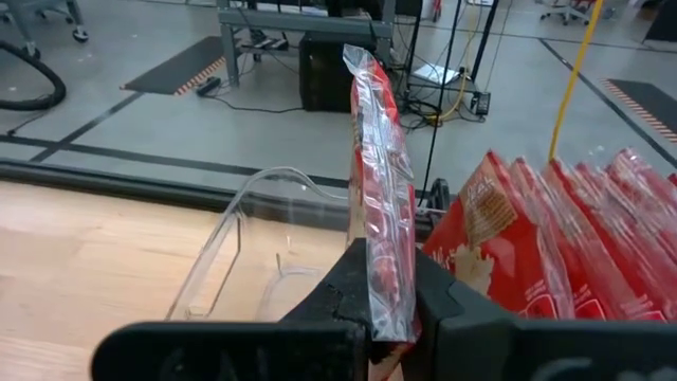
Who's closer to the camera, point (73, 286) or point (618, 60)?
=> point (73, 286)
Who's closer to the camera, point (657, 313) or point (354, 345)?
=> point (354, 345)
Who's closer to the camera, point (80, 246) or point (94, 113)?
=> point (80, 246)
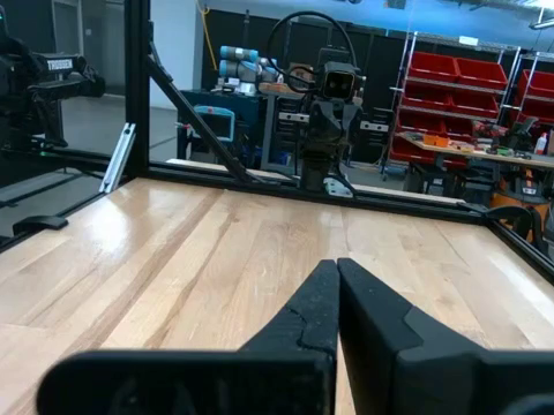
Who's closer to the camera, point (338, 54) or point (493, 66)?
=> point (338, 54)
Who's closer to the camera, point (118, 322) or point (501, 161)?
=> point (118, 322)
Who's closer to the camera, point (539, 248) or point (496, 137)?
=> point (539, 248)
